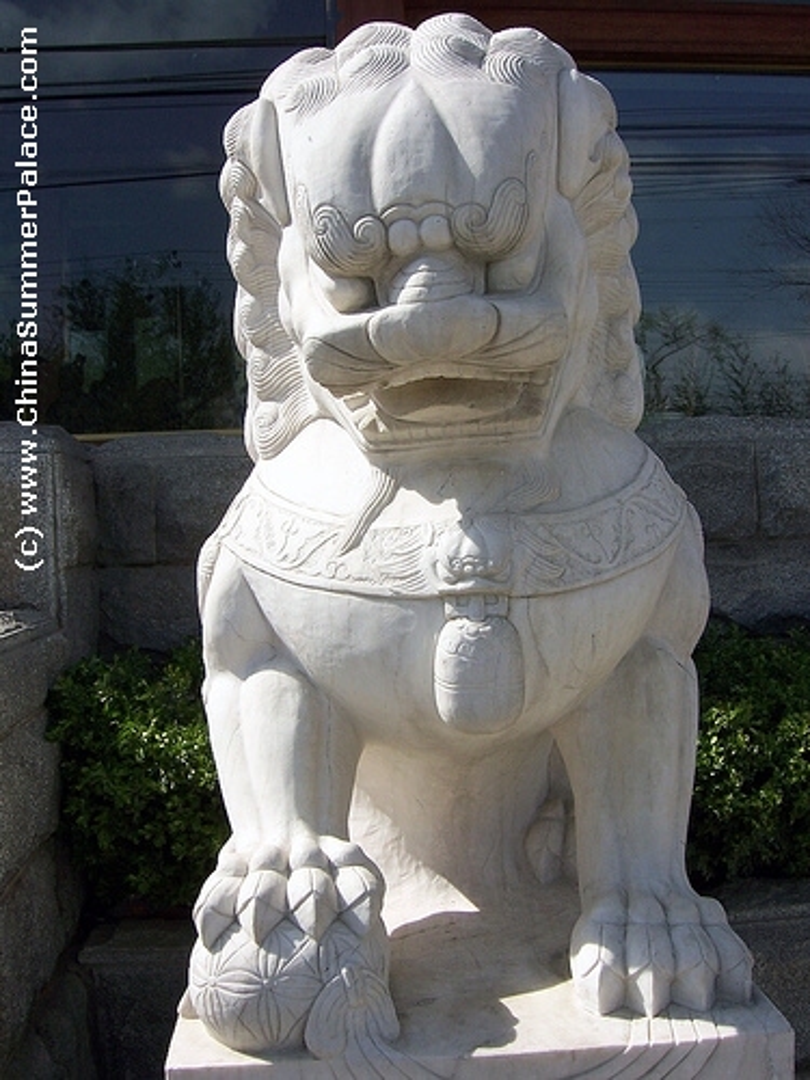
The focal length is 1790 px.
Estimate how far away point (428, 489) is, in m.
2.21
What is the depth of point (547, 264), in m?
2.12
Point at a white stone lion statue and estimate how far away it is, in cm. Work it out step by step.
Location: (443, 551)
Edges: (392, 1053), (435, 24)
Size in pixels = √((435 - 392)² + (1053 - 24)²) = 1030 px
Physical size ≈ 126.0 cm
Depth = focal length × physical size / size in pixels = 1790 × 126.0 / 1030 = 219.0 cm
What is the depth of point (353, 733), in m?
2.28
